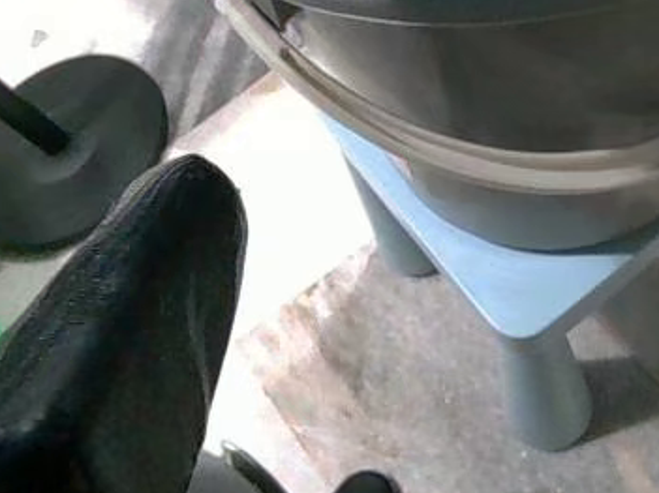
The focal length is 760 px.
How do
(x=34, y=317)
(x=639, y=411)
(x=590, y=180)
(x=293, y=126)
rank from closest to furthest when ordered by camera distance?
(x=34, y=317) → (x=590, y=180) → (x=639, y=411) → (x=293, y=126)

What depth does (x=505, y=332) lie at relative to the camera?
1.684 feet

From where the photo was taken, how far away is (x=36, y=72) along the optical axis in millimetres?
1106

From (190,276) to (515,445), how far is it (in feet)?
2.26

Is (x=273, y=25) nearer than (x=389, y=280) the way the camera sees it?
Yes

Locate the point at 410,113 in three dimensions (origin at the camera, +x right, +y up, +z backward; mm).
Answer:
(35, 57, -320)

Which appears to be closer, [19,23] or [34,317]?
[34,317]

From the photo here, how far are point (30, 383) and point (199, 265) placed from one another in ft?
0.09

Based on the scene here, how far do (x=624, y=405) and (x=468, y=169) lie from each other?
1.547ft

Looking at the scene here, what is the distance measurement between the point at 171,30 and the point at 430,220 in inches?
25.90

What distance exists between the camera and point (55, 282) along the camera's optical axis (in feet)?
0.25

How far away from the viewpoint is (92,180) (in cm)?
98.6

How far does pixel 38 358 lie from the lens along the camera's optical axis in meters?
0.07

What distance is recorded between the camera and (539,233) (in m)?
0.47

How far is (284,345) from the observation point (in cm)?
84.2

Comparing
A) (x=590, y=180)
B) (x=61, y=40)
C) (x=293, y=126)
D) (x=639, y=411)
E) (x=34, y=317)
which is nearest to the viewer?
(x=34, y=317)

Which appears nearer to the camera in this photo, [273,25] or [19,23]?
[273,25]

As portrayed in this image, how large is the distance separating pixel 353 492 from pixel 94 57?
69.4cm

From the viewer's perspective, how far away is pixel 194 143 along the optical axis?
38.88 inches

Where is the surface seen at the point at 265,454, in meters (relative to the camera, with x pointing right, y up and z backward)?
(-0.062, -0.213, -0.805)

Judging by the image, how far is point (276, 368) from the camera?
836 mm

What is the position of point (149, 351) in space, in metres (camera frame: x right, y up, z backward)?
(-0.017, -0.010, -0.074)

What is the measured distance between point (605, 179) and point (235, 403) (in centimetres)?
59.9
